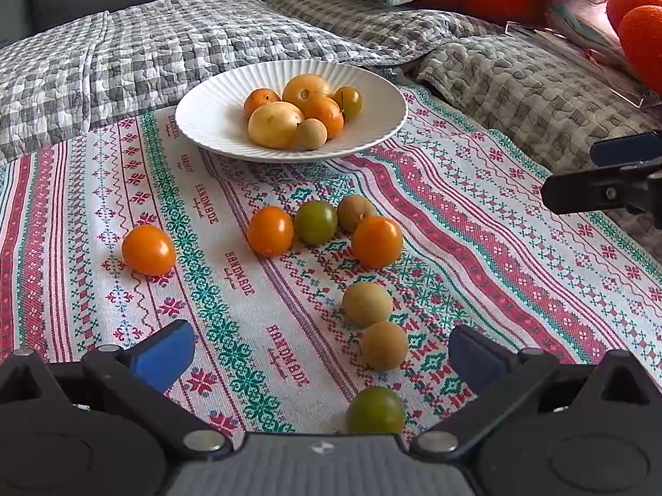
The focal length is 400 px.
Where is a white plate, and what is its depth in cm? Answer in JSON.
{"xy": [210, 119], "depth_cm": 35.4}
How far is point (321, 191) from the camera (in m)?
0.302
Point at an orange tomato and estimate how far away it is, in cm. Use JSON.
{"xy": [148, 251], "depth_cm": 23.6}
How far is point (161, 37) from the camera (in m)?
0.455
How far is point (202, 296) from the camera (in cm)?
24.1
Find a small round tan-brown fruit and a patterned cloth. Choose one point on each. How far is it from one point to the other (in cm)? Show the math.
Small round tan-brown fruit: pixel (385, 339), depth ≈ 19.7 cm
Patterned cloth: pixel (15, 258), depth ≈ 24.2 cm
Difference in the image plane ≈ 27.4 cm
Depth difference = 24.2 − 19.7 = 4.5 cm
Total distance = √(difference in the image plane² + depth difference²) = √(27.4² + 4.5²) = 27.8 cm
